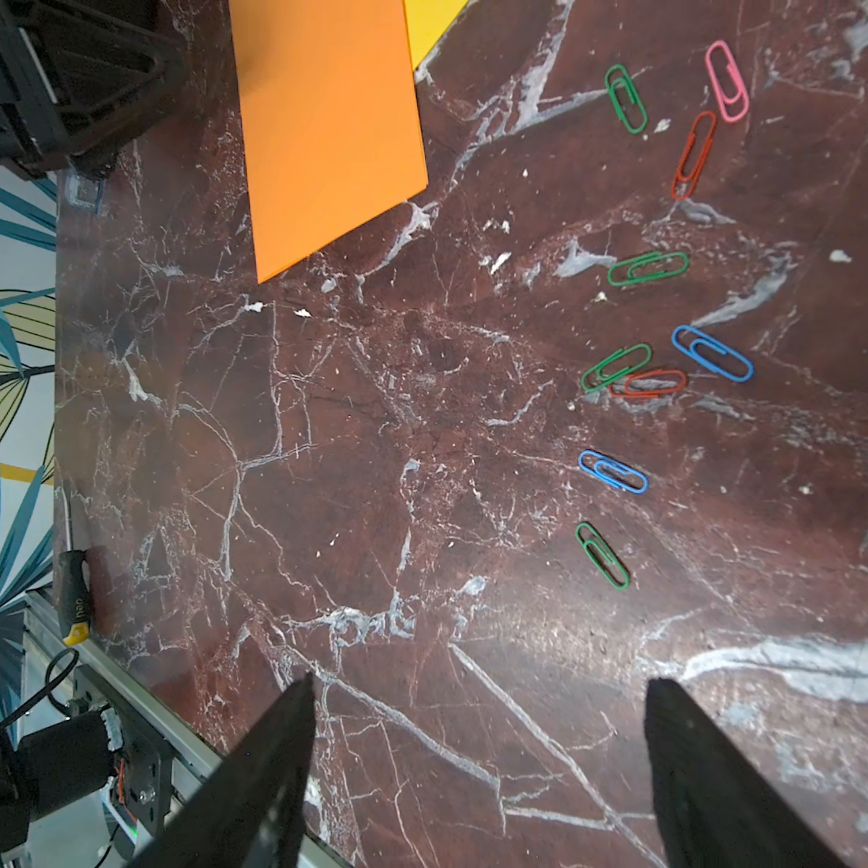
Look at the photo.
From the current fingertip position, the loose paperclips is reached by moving 6.1 centimetres to the right, 2.3 centimetres up and 10.9 centimetres forward.
